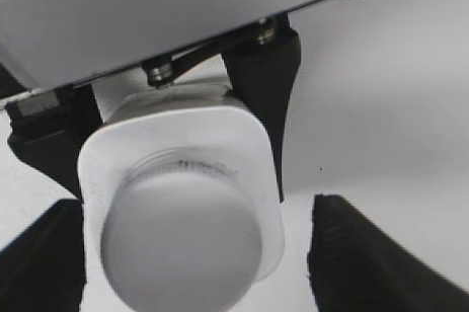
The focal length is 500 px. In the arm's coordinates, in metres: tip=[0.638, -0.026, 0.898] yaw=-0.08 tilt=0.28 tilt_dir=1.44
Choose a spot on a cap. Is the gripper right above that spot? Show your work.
Cap: at (183, 256)
Where the gripper would land: (200, 235)
Offset right in the picture ≈ -0.005 m
Offset up in the picture ≈ -0.004 m
Picture right, in the arm's axes = (cos(yaw), sin(yaw)) = (cos(-0.08), sin(-0.08)) = (0.997, -0.080)
Picture up, in the arm's axes = (-sin(yaw), cos(yaw)) = (0.080, 0.997)
Move = offset right · picture right + offset up · picture up = -0.005 · (0.997, -0.080) + (-0.004) · (0.080, 0.997) = (-0.005, -0.004) m
New position = tip + move = (0.638, -0.026) + (-0.005, -0.004) = (0.633, -0.030) m
Distance to move = √((-0.005)² + (-0.004)²) = 0.006 m
Lined up (within 0.02 m)? 0.006 < 0.02, so yes
